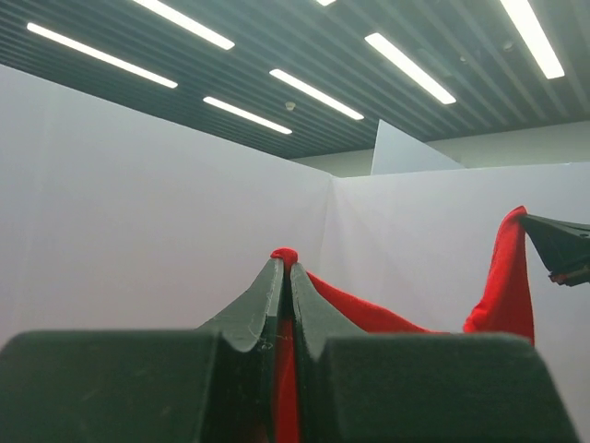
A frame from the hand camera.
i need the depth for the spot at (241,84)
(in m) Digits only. 3.12
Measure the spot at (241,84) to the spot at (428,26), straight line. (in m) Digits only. 1.56
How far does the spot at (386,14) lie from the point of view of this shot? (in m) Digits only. 2.15
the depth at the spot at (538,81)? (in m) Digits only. 2.61
